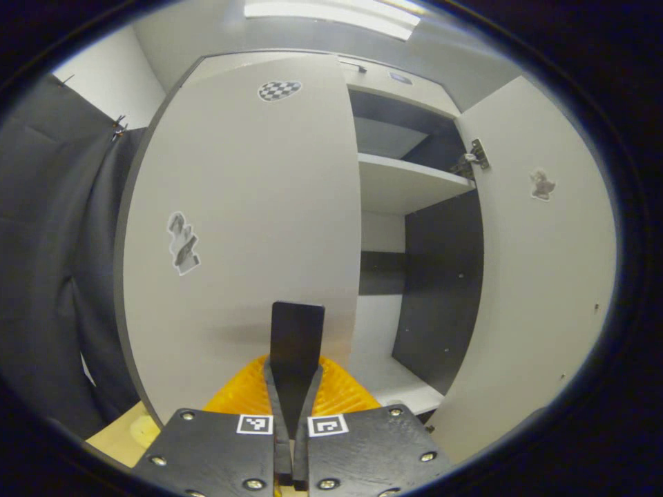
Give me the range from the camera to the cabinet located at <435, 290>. 22.2 centimeters.
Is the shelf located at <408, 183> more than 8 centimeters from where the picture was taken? Yep.
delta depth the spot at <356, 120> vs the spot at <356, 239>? 7.7 centimeters.
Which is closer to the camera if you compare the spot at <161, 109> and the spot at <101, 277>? The spot at <161, 109>.
